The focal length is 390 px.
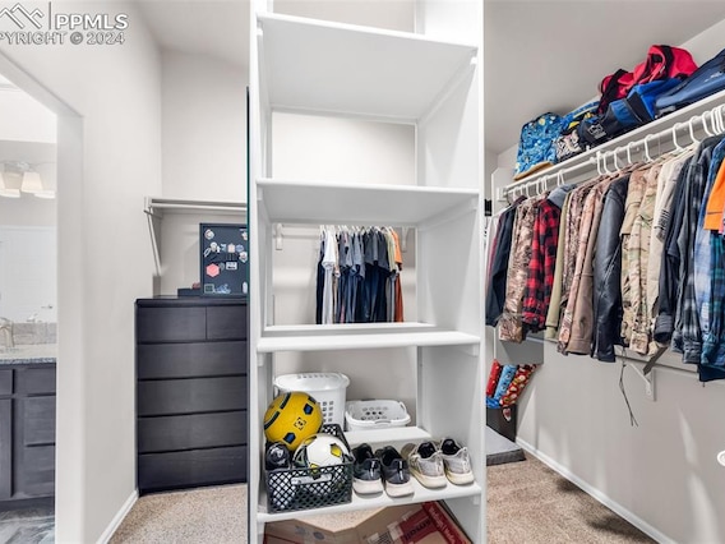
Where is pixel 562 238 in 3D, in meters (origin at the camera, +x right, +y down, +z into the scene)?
(0.84, -0.14, 1.62)

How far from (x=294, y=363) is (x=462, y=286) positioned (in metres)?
2.07

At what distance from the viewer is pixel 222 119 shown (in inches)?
116

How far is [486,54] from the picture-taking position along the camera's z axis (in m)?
2.15

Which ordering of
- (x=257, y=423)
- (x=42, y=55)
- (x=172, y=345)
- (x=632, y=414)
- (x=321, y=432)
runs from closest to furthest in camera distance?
(x=257, y=423), (x=321, y=432), (x=42, y=55), (x=632, y=414), (x=172, y=345)

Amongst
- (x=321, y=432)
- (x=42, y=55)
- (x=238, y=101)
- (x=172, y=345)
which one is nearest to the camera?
(x=321, y=432)

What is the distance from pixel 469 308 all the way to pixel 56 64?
71.9 inches

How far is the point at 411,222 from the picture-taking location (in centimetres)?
154

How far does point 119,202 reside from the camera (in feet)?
6.98

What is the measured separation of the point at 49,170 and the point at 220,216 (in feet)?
3.37

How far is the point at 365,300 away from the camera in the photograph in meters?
2.84

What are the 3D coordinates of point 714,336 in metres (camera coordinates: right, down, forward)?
(0.90, 0.17, 0.98)

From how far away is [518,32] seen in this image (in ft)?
6.40

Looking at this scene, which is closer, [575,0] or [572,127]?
[575,0]

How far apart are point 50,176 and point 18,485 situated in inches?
69.8

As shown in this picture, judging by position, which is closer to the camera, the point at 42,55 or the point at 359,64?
the point at 359,64

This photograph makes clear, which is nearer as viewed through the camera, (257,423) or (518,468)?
(257,423)

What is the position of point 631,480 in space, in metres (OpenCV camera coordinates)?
(1.37, 1.07, 1.95)

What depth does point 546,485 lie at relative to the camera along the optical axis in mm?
2325

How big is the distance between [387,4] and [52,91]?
158 centimetres

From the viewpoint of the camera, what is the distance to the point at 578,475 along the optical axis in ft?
7.62

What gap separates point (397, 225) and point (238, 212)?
1680 millimetres

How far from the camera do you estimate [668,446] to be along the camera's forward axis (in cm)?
175
